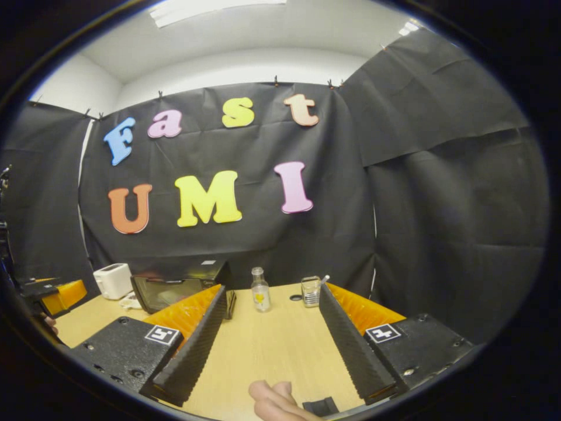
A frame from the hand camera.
How far away from the viewer does the surface at (151, 218) sit?
Options: 35.0 inches | 7.4 inches | 16.1 inches | 3.4 inches
Answer: 35.0 inches
Is the surface at (263, 237) nearer than 56 inches to the camera or not?
Options: No | Yes
Answer: Yes
What's the depth of the surface at (302, 135) in this frame?
Options: 82.5 inches | 157.3 inches | 43.2 inches | 22.7 inches
Answer: 43.2 inches
When you look at this picture and think about how far things are from the camera, which would you say is nearer, the surface at (413, 156) or the surface at (238, 204)?
Options: the surface at (238, 204) | the surface at (413, 156)
Answer: the surface at (413, 156)
Say the depth of the surface at (249, 79).
Options: 43.7 inches | 181.8 inches | 21.4 inches | 89.2 inches
Answer: 43.7 inches
Please report the distance between the lens and the surface at (308, 241).
Options: 23.3 inches | 74.3 inches | 41.6 inches
Answer: 41.6 inches
What is the direct line distance between the surface at (238, 204) and the surface at (308, 241)?
Options: 34.2 inches | 9.8 inches | 18.3 inches
Answer: 18.3 inches
